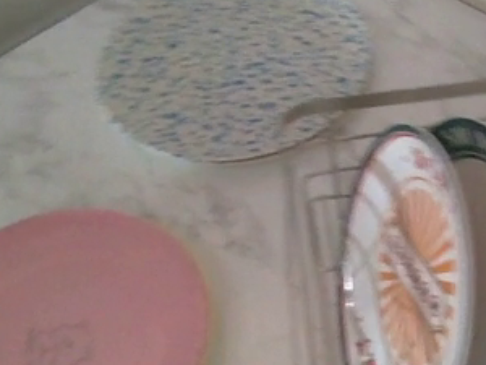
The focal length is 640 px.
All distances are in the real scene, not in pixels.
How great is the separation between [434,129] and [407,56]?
25.3 cm

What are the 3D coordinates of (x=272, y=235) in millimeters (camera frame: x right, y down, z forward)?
(24, 42, 502)

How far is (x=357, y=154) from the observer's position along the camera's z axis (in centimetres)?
53.6

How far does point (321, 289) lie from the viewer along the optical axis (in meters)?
0.467

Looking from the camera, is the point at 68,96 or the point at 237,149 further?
the point at 68,96

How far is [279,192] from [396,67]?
0.577 feet

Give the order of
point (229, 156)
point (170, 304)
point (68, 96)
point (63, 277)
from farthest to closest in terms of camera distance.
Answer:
1. point (68, 96)
2. point (229, 156)
3. point (63, 277)
4. point (170, 304)

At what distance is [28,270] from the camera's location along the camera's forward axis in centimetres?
49.2

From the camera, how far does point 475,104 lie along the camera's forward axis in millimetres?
549

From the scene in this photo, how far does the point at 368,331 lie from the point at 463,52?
31.6 centimetres

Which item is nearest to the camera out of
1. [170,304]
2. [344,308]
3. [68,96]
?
[344,308]

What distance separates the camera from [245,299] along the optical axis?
0.473 metres

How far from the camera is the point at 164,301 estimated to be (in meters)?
0.463

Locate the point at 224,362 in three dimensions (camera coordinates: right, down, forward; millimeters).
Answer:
(-12, 124, 447)

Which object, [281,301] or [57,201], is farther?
[57,201]

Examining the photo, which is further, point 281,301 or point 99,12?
point 99,12

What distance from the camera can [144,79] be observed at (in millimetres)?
607

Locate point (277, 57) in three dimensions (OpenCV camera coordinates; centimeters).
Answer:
(3.3, -11.7, 59.9)

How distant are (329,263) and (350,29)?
24.4 centimetres

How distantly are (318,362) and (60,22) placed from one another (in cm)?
46.3

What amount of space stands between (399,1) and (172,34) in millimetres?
233

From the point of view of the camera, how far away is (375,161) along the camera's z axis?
39.4 cm

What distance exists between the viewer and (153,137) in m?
0.556
